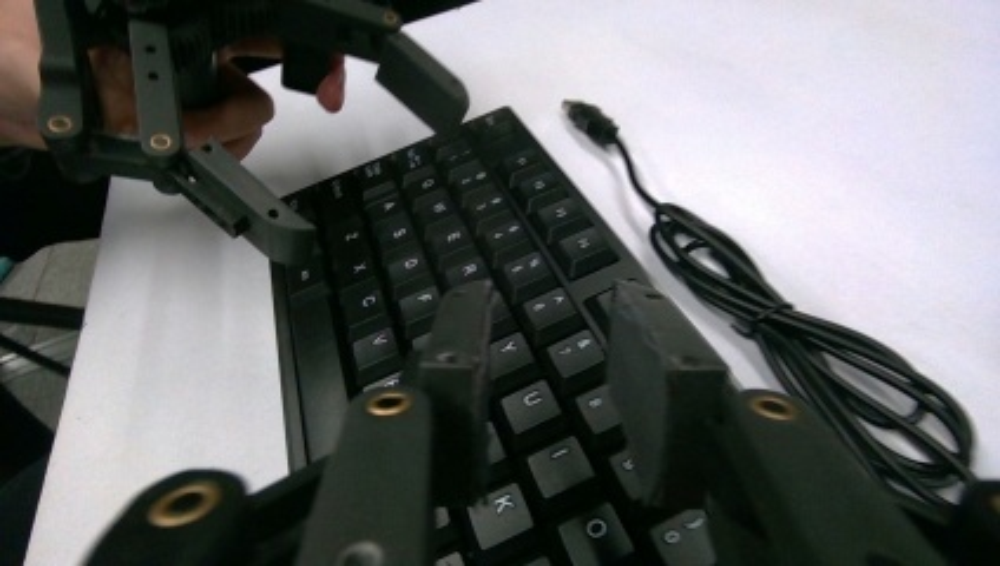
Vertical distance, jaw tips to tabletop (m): 0.064
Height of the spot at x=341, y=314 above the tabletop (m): 0.015
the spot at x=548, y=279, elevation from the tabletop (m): 0.020
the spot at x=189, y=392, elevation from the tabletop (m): 0.000
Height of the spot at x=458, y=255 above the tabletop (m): 0.020
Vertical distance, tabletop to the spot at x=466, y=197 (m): 0.021
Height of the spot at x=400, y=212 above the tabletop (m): 0.019
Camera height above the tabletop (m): 0.154
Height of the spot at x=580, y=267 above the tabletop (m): 0.020
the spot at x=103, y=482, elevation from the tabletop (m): 0.000
